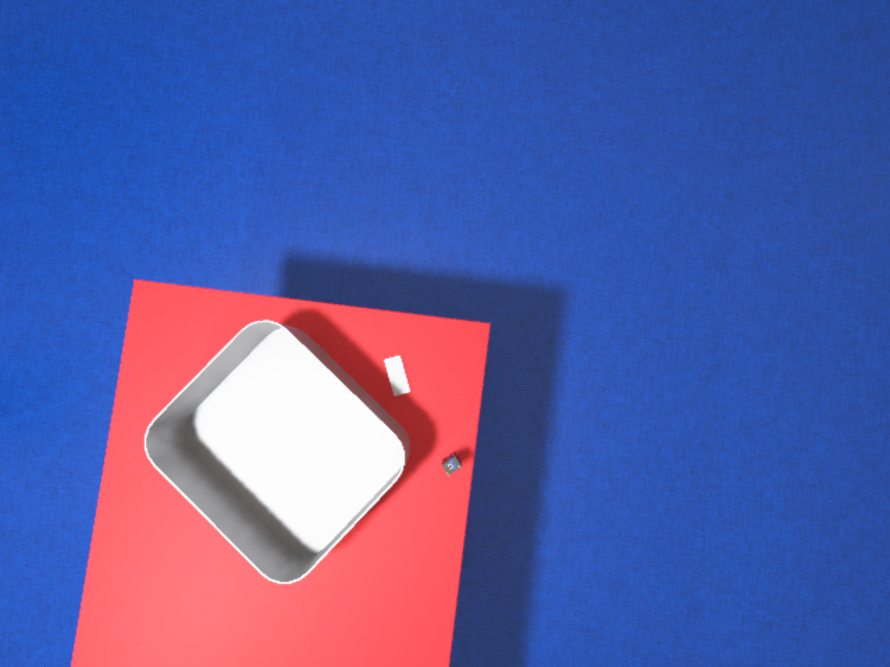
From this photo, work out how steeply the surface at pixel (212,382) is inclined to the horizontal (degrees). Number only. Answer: 89
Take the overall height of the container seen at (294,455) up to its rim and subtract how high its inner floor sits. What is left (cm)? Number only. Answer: 13.6
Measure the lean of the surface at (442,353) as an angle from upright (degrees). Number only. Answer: 90
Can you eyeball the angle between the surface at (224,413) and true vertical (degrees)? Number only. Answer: 90
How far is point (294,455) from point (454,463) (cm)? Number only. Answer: 32.3
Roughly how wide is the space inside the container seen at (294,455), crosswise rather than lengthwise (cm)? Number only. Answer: 32.5
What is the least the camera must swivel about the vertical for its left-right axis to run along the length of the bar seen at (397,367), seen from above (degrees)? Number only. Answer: 74
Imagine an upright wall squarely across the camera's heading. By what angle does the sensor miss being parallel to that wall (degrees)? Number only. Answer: 86
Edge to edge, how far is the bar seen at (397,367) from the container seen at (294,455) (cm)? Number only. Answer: 3.3
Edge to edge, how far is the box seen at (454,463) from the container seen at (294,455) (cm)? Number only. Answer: 6.5
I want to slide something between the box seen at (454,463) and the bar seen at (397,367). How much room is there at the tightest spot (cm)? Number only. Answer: 14.7
